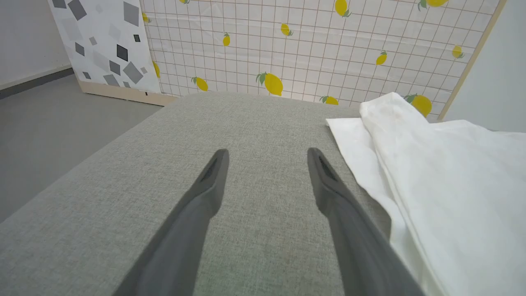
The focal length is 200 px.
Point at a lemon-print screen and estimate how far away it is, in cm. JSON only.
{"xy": [308, 49], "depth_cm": 76.6}
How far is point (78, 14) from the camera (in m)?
0.896
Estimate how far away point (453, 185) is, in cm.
18.0
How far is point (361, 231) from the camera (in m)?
0.075
